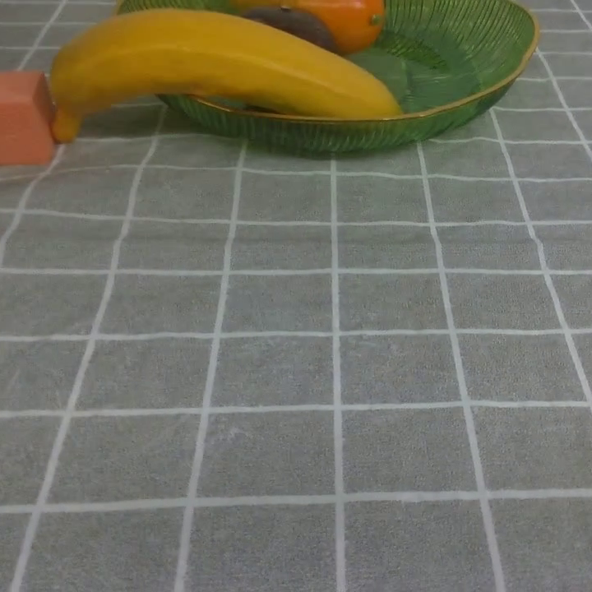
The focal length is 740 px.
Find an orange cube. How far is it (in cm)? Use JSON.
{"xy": [4, 99], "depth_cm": 36.9}
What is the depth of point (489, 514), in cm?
24.5
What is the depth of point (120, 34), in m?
0.355
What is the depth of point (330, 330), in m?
0.305
